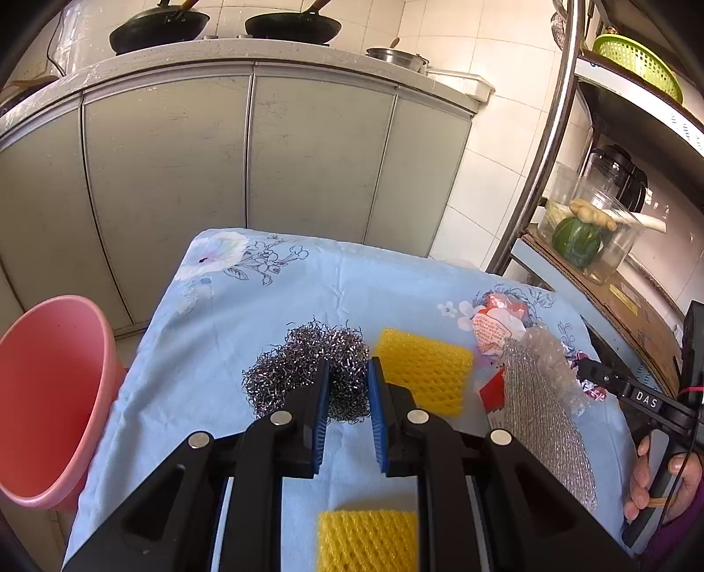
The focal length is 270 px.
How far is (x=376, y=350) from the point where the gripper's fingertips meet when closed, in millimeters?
75

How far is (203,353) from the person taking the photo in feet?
0.602

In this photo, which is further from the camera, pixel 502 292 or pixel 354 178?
pixel 354 178

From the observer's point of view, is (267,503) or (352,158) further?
(352,158)

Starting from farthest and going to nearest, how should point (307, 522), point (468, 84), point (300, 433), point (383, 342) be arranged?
point (468, 84), point (383, 342), point (307, 522), point (300, 433)

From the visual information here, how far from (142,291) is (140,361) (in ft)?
2.000

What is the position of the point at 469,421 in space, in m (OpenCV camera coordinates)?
(0.094, 0.097, 0.183)

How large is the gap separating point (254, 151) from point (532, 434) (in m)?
0.691

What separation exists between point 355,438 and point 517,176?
94.7cm

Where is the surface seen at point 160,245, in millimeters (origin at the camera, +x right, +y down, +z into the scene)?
(-479, -134, 556)

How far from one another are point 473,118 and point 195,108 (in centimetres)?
92.1

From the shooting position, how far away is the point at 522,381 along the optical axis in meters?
0.156

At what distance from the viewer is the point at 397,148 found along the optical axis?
2.427ft

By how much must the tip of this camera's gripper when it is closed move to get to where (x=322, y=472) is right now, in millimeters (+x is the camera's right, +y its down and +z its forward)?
(-17, 72, 10)

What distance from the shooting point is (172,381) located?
158mm

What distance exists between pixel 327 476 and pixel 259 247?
223 mm

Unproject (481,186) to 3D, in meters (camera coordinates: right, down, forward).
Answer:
(0.489, -0.416, 0.869)

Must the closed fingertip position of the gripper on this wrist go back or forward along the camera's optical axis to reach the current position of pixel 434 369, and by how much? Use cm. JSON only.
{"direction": "forward", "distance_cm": 6.3}

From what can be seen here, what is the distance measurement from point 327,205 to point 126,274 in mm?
608

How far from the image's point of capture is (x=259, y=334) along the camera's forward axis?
210 millimetres

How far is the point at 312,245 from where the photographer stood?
28.9 cm

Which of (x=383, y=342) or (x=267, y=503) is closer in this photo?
(x=267, y=503)

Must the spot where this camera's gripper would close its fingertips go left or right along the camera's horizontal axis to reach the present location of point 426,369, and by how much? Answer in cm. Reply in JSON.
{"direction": "right", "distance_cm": 5.7}

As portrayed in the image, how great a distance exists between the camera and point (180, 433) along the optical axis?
135 millimetres

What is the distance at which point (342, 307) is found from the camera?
0.251m

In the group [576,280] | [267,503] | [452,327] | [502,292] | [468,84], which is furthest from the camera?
[468,84]

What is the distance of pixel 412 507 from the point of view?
0.425 feet
